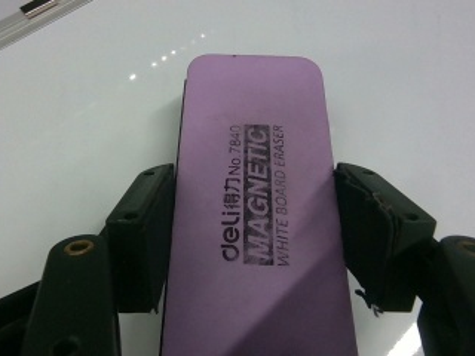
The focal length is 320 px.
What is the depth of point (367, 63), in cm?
15.9
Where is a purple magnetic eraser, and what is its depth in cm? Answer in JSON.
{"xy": [257, 301], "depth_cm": 7.7}
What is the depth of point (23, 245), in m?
0.12
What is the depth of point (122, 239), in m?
0.07
